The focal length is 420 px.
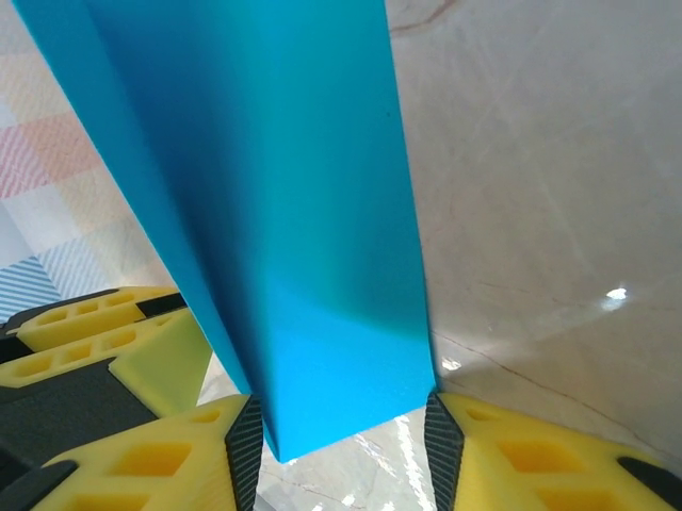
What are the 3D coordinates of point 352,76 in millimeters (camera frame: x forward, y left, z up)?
(67, -3, 29)

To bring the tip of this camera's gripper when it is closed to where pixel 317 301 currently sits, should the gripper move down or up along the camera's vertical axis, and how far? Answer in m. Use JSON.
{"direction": "up", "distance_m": 0.024}

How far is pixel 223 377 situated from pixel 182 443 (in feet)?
0.463

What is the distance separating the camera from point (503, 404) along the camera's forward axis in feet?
0.259

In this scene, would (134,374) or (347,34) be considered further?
(134,374)

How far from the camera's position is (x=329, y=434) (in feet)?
0.439

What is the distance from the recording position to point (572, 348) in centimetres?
6.3

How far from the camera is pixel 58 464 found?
62 millimetres

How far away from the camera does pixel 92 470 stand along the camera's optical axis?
0.061 meters

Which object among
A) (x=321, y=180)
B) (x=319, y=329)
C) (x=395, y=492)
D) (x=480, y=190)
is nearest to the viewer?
(x=480, y=190)

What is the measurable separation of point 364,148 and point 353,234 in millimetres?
18

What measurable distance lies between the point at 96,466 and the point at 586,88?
0.082 m

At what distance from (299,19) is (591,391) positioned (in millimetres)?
75

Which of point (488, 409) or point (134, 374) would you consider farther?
point (134, 374)

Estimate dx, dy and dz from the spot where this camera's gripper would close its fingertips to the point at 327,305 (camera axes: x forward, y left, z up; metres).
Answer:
(0.008, 0.003, 0.024)

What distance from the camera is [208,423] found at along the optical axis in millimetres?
75

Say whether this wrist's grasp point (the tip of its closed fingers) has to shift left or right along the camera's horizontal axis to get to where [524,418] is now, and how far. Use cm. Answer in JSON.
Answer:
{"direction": "right", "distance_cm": 3.2}

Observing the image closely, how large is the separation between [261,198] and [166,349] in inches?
2.71

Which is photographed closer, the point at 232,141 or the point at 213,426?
the point at 213,426

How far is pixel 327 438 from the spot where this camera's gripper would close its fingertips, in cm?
4.9

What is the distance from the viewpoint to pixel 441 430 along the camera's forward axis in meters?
0.079

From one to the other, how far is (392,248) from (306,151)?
0.083 ft

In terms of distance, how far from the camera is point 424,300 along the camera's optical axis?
0.081 meters

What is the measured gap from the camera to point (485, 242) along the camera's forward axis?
0.212 feet

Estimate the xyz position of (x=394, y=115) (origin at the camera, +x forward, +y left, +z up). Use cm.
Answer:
(6.5, -0.9, 2.2)

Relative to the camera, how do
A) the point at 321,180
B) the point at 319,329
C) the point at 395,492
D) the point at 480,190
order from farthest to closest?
the point at 395,492, the point at 319,329, the point at 321,180, the point at 480,190

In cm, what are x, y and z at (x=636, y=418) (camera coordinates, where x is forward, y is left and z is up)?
(6.1, -4.4, -2.4)
